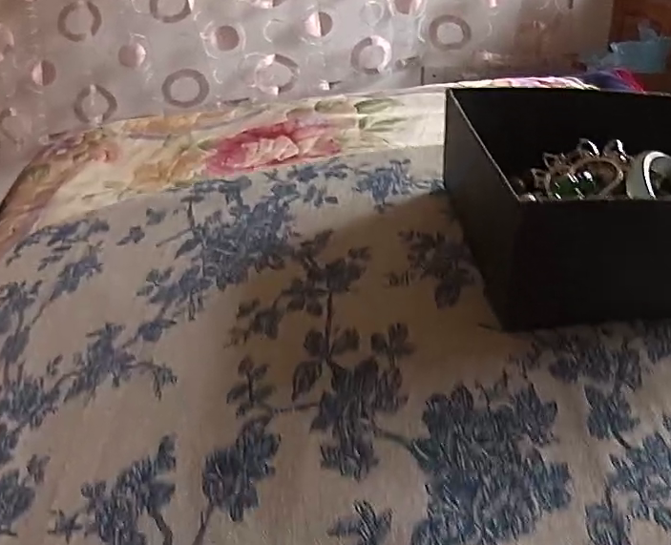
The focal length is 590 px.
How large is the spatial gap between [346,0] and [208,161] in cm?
108.0

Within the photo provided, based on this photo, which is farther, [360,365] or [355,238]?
[355,238]

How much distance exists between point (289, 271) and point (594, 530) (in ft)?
0.56

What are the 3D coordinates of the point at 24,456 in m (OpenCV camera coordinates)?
(-0.124, 0.060, 0.197)

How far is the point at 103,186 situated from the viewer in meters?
1.11

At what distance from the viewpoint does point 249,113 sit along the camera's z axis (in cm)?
136.7

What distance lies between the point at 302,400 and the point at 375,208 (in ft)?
0.44

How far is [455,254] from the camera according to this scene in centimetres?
26.1

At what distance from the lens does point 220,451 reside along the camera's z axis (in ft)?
0.61

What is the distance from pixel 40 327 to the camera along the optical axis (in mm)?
265

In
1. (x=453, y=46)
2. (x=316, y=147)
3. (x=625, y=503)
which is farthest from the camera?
(x=453, y=46)

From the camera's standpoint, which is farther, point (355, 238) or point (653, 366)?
point (355, 238)

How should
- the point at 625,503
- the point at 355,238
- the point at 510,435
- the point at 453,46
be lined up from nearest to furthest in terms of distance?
the point at 625,503 → the point at 510,435 → the point at 355,238 → the point at 453,46

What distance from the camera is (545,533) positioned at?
143mm

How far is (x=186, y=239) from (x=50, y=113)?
1981 mm

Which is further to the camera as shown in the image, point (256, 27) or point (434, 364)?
point (256, 27)

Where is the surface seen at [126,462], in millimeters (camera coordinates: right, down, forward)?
(-75, 59, 187)

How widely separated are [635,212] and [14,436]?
24.7cm

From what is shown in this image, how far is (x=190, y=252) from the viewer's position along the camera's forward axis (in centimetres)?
29.4

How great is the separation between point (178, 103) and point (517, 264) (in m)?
2.02

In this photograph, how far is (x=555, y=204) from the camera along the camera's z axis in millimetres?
181

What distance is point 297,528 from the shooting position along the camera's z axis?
0.516 ft

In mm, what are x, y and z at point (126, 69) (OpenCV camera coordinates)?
(-764, -738, 1910)
